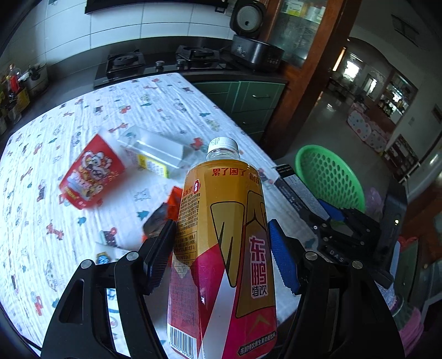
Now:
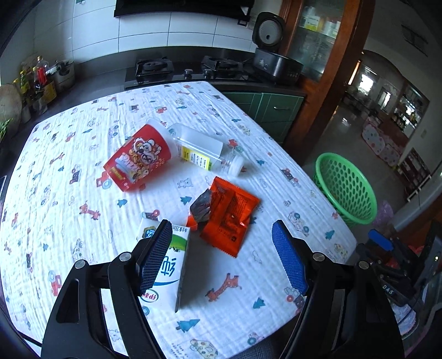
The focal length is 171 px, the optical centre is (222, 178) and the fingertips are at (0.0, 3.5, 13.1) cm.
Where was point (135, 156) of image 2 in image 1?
[85, 172]
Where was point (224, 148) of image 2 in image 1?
[185, 150]
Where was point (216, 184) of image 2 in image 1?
[174, 195]
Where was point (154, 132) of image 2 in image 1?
[103, 143]
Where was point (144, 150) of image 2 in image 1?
[93, 165]
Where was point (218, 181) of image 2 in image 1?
[177, 191]
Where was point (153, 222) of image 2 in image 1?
[105, 247]
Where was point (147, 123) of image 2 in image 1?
[98, 133]
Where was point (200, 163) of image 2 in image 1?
[157, 171]
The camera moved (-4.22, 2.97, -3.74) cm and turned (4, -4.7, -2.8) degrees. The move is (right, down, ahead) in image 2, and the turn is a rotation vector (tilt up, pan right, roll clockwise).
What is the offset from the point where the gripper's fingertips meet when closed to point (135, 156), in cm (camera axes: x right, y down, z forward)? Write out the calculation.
In image 1: (85, 172)
Lens distortion: too large to triangulate
Depth ≈ 23.2 cm
Right of the camera ≈ -13.0 cm
Down from the camera ≈ -3.3 cm
From the fingertips = (right, down, depth) - fingertips = (-13.0, -3.3, 23.2) - (0.0, 3.5, 13.1) = (-13.0, -6.8, 10.1) cm
Is that point where the fingertips would close? no
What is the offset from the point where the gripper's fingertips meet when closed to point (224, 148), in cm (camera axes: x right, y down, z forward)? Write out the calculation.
In image 1: (185, 150)
Lens distortion: small
Corrected for the turn = (185, 150) rotated by (-4, 4.7, 2.8) degrees = (201, 161)
Shift in x = 201 - 224 = -23 px
Pixels from centre = 201 - 222 = -21 px
Depth = (focal length * move right - pixels from centre * move ahead) / shift = (171 * (-4.22) - (-21) * (-3.74)) / (-23) = (-721.62 - 78.54) / (-23) = -800.16 / (-23) = 34.8 cm
Right of the camera = (x - centre x) * depth / focal length = (224 - 222) * 34.8 / 171 = 0.4 cm
Down from the camera = (y - centre y) * depth / focal length = (148 - 178) * 34.8 / 171 = -6.1 cm
From the fingertips = (right, down, depth) - fingertips = (0.4, -6.1, 34.8) - (0.0, 3.5, 13.1) = (0.4, -9.6, 21.7) cm
Is that point where the fingertips would close? no
